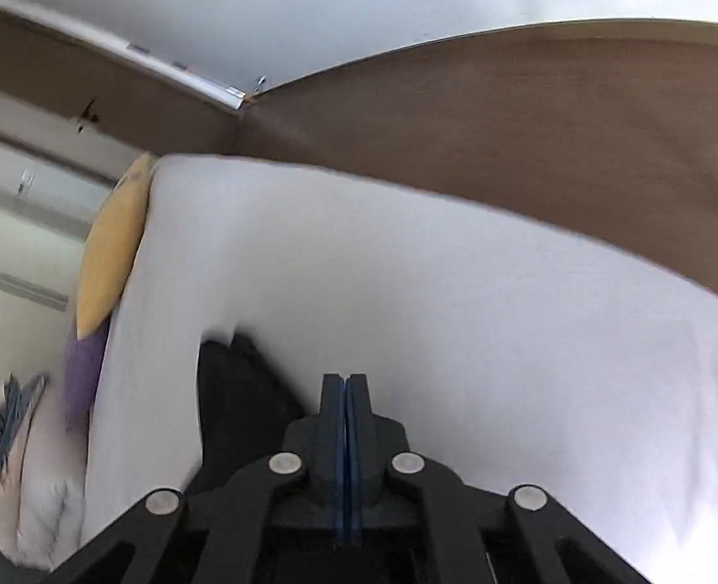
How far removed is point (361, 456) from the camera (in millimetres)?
86

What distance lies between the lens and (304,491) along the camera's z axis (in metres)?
0.080

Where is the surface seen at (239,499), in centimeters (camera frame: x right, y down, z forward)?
(-2.3, 4.1, 7.0)

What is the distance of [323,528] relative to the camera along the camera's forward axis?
7.0cm

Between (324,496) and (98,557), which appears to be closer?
(98,557)

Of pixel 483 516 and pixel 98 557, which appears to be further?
pixel 483 516

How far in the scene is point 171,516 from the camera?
63 mm

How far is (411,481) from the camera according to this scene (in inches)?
3.05

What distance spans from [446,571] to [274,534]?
3.5cm

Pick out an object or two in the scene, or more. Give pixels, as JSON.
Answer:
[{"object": "pants", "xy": [235, 395]}]

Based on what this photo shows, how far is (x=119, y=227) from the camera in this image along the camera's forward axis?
95.5cm

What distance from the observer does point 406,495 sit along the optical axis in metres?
0.078

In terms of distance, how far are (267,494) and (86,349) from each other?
4.317 ft

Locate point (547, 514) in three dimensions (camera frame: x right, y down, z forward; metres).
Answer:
(0.038, 0.045, 0.065)

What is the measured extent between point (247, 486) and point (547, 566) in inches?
2.37

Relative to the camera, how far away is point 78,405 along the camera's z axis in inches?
42.18

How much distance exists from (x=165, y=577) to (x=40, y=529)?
5.372ft
